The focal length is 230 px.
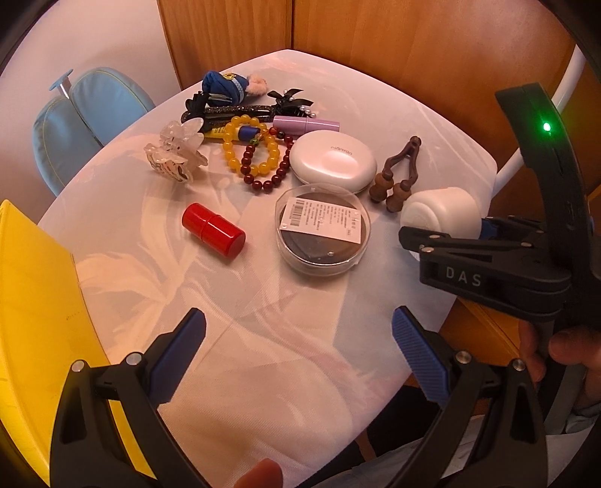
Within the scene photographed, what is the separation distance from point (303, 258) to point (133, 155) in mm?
275

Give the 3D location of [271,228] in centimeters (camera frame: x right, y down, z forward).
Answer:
(-2.3, -1.5, 19.5)

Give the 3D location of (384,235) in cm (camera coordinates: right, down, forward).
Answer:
(7.6, -0.9, 19.5)

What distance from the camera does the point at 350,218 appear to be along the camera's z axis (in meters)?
0.177

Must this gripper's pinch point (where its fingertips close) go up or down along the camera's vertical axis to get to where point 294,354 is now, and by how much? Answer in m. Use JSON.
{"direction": "down", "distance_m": 0.044}

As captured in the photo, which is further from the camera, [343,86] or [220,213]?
[343,86]

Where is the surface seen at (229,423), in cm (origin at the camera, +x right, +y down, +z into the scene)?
(-5.2, 13.4, 13.0)

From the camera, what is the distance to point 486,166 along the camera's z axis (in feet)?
0.810

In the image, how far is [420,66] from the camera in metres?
0.271

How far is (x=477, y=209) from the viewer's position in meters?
0.139

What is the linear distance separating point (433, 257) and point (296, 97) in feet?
0.949

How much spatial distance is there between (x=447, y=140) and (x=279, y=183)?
0.862 feet

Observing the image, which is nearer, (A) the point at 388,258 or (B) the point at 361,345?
(B) the point at 361,345

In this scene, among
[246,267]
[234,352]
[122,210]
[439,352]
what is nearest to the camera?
[439,352]

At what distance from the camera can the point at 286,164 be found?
0.216 meters

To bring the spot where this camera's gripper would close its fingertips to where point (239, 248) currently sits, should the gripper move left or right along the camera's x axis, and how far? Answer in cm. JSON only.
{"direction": "left", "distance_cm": 4.7}

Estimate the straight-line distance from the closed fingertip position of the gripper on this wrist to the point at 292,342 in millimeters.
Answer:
46

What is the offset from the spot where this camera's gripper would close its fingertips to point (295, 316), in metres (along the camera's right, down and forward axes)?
(-0.002, 0.018, 0.036)

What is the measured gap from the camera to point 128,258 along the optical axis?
7.10 inches

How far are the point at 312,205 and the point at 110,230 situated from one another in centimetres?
21.9

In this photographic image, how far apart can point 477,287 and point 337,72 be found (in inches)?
16.22

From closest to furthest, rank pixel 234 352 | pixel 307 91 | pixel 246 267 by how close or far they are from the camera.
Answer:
pixel 234 352, pixel 246 267, pixel 307 91

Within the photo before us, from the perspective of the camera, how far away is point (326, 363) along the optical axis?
153 millimetres

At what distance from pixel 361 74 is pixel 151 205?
40.3cm

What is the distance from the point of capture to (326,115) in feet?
0.865

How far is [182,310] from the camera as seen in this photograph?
0.541 feet

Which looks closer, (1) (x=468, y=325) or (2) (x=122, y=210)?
(2) (x=122, y=210)
